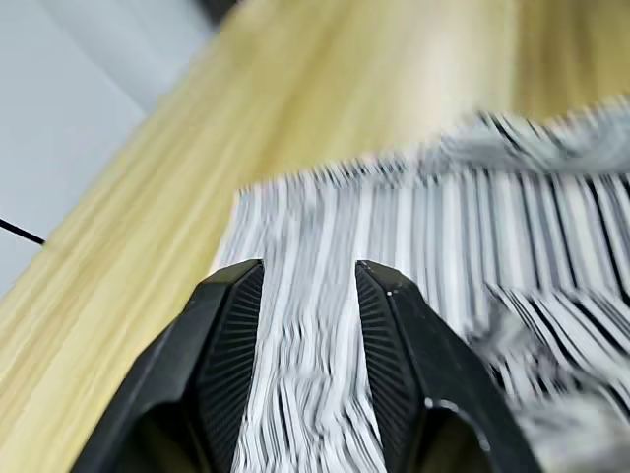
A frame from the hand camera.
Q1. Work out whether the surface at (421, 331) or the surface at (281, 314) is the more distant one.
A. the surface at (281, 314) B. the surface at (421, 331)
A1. A.

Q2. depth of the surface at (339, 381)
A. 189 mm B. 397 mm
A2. A.

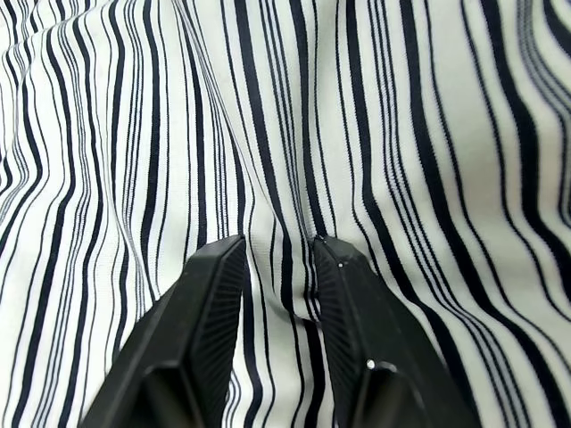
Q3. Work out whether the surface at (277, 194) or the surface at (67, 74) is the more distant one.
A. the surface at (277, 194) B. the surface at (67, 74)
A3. B.

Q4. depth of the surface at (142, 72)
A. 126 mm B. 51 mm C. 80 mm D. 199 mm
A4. A.

